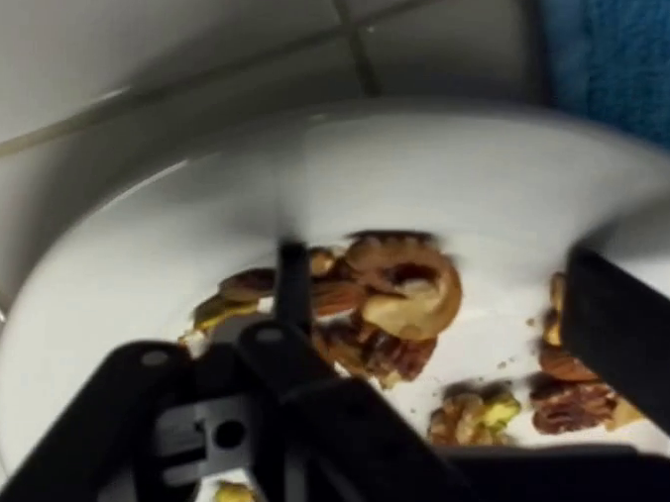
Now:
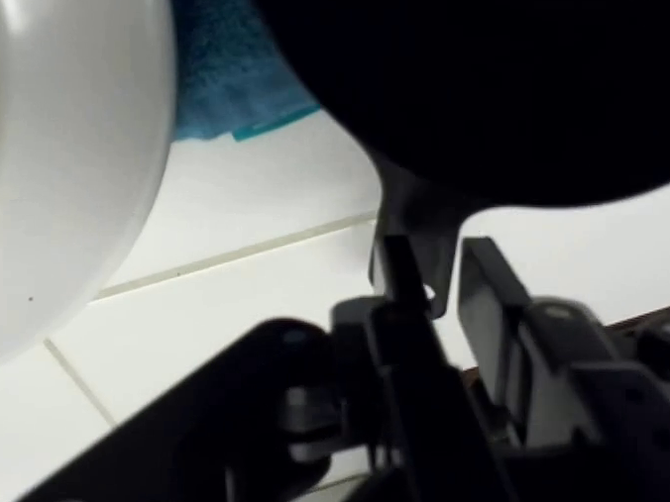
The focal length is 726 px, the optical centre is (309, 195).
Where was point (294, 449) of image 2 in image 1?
on the gripper
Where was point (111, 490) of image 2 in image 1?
on the gripper
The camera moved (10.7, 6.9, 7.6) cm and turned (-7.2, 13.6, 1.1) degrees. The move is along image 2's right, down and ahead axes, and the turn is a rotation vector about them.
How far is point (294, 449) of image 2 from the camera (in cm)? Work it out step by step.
In image 1: it moves with the camera, so can't triangulate
Depth ≈ 12.0 cm
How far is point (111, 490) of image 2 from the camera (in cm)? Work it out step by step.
In image 1: it moves with the camera, so can't triangulate
Depth ≈ 8.7 cm
